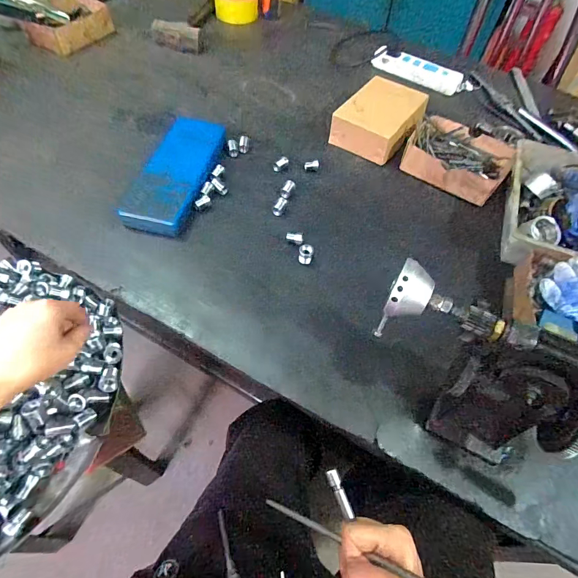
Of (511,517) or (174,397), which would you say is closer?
(511,517)

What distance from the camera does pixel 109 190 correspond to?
0.574 meters

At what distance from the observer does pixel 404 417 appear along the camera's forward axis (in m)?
0.423

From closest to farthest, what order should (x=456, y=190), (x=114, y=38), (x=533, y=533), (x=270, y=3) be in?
(x=533, y=533) → (x=456, y=190) → (x=114, y=38) → (x=270, y=3)

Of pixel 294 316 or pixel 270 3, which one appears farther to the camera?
pixel 270 3

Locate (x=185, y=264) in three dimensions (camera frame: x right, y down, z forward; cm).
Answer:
(-14.5, -3.5, 52.5)

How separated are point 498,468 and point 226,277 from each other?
39.6 centimetres

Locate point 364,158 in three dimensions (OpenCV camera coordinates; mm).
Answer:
(135, -235, 672)

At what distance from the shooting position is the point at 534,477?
15.73 inches

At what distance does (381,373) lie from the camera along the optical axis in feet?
1.436

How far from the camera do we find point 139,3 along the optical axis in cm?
93.7

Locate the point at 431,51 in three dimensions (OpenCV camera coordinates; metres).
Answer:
(0.495, -0.826, 1.297)

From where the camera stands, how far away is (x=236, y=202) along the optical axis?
0.594m

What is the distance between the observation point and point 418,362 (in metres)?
0.435

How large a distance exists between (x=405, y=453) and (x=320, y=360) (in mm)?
137

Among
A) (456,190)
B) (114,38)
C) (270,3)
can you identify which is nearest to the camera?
(456,190)

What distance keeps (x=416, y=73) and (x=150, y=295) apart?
0.776 m

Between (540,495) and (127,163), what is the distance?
70.3cm

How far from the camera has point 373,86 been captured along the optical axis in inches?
27.44

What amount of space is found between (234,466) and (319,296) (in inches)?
10.51

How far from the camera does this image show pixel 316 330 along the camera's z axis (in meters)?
0.480

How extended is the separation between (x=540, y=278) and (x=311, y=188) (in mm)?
362

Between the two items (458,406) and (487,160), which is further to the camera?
(487,160)
